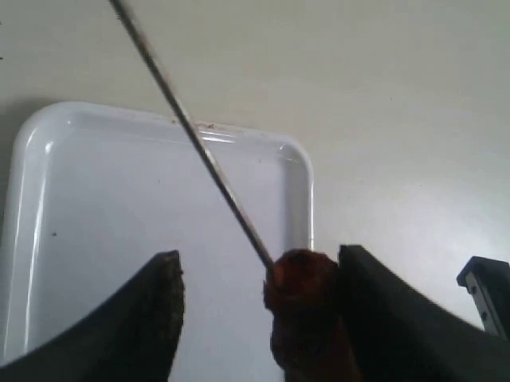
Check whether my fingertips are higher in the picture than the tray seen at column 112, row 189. No.
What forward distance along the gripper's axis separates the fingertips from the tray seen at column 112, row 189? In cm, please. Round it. Approximately 12 centimeters.
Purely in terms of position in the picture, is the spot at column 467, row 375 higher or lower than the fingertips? Lower.
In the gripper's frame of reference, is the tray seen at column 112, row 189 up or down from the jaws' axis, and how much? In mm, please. 21 millimeters down.
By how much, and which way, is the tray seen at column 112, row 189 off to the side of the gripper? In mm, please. 87 millimeters left.
